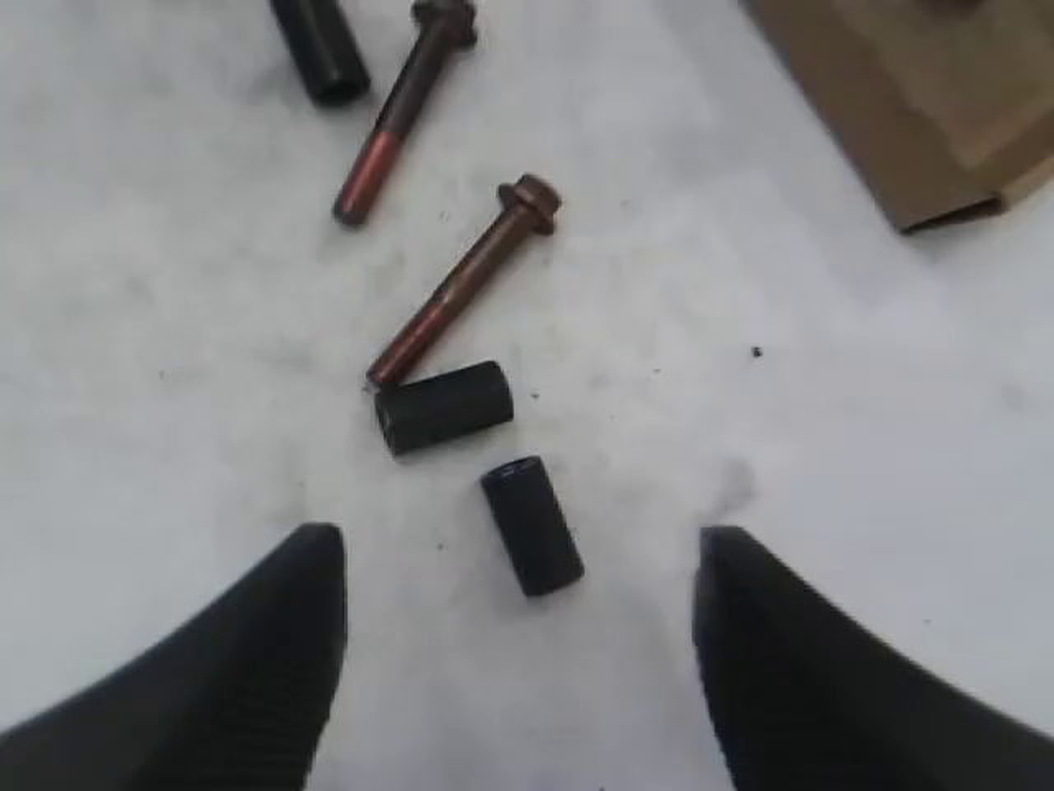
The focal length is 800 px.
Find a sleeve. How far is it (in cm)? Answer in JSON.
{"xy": [529, 508], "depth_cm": 22.2}
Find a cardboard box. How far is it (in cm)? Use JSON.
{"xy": [923, 98], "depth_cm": 28.4}
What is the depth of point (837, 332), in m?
0.27
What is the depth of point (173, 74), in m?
0.23
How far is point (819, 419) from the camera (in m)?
0.26
